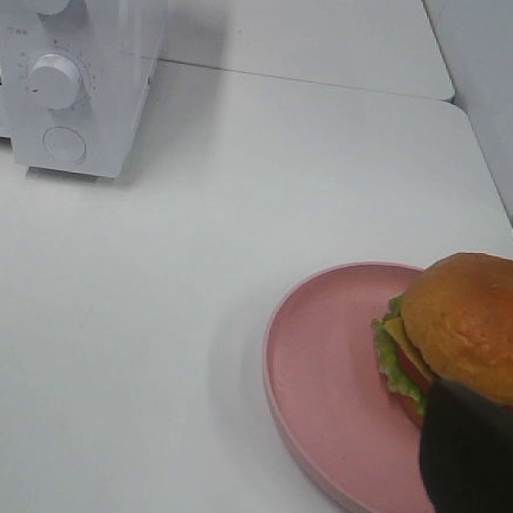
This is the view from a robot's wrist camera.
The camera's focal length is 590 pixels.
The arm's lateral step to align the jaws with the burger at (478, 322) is 15.9 centimeters right.
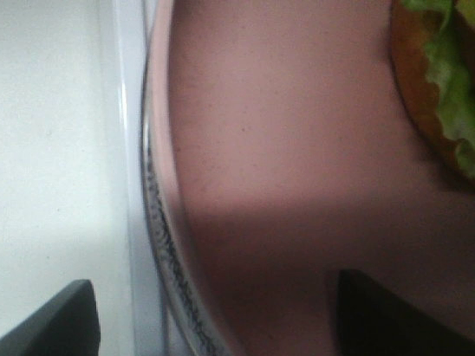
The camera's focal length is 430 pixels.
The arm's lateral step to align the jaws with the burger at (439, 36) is 5.8 centimeters right.
